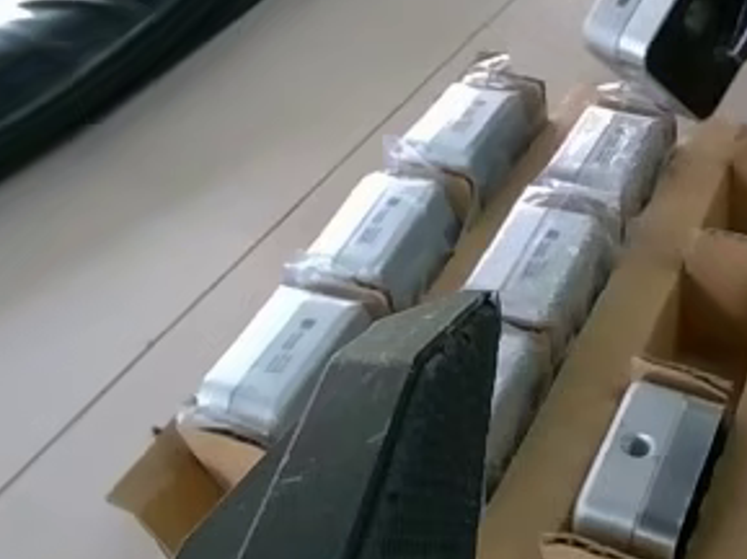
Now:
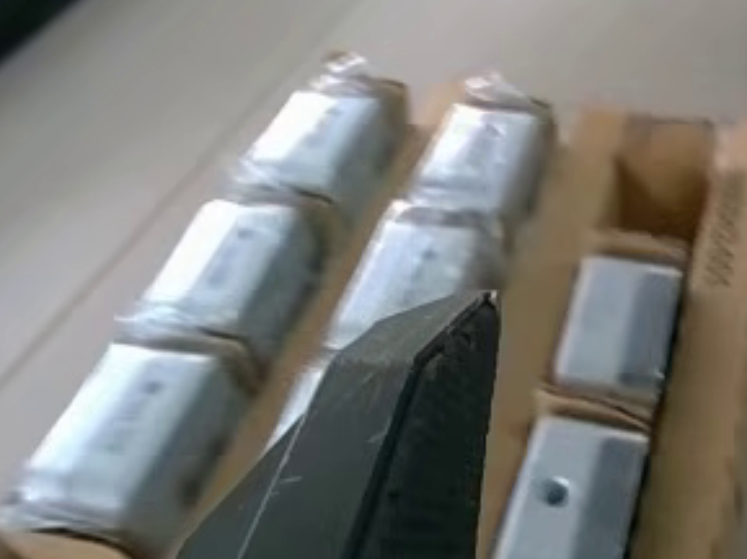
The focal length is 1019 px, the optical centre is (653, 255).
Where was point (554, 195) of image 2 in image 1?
[668, 191]
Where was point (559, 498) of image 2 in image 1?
[641, 451]
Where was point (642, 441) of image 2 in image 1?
[720, 411]
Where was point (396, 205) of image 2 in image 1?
[526, 189]
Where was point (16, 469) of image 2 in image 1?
[189, 387]
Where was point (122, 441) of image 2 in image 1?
[280, 364]
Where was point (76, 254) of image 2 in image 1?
[251, 212]
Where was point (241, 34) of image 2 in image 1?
[406, 30]
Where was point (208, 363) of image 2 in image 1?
[353, 308]
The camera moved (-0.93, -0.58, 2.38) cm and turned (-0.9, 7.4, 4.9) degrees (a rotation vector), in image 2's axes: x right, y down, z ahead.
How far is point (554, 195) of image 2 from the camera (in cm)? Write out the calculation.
Same point in image 1: (668, 191)
Lens distortion: small
Corrected for the turn = (668, 191) rotated by (0.9, -7.4, -4.9) degrees = (530, 179)
Disparity in x = 530 - 554 = -24 px
Pixels from centre = 530 - 653 = -123 px
Depth = (focal length × move right - pixels from centre × move ahead) / disparity = (1019 × (-0.93) - (-123) × 2.38) / (-24) = (-947.67 - (-292.74)) / (-24) = -654.93 / (-24) = 27.3 cm
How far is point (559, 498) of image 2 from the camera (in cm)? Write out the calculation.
Same point in image 1: (641, 451)
Lens distortion: small
Corrected for the turn = (641, 451) rotated by (0.9, -7.4, -4.9) degrees = (525, 442)
Disparity in y = 442 - 498 = -56 px
Pixels from centre = 442 - 255 = 187 px
Depth = (focal length × move down - pixels from centre × move ahead) / disparity = (1019 × (-0.58) - 187 × 2.38) / (-56) = (-591.02 - 445.06) / (-56) = -1036.08 / (-56) = 18.5 cm
